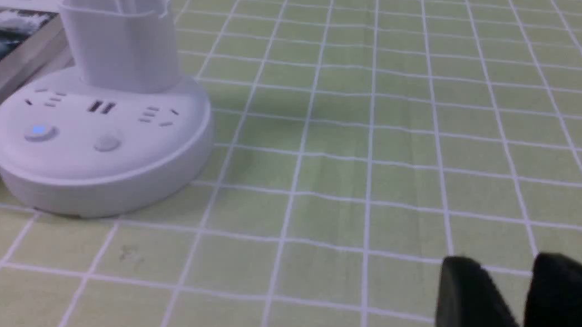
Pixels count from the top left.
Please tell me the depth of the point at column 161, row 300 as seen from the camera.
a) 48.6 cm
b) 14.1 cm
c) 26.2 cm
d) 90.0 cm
c)
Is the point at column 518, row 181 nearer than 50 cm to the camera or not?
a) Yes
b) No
a)
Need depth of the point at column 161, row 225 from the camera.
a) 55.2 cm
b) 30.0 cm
b)
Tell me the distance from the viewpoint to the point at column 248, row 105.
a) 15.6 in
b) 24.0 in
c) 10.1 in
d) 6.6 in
a)
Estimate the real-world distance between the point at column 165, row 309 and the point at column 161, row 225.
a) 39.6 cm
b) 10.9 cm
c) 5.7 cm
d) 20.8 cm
c)
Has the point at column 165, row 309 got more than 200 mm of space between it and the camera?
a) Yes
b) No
a)
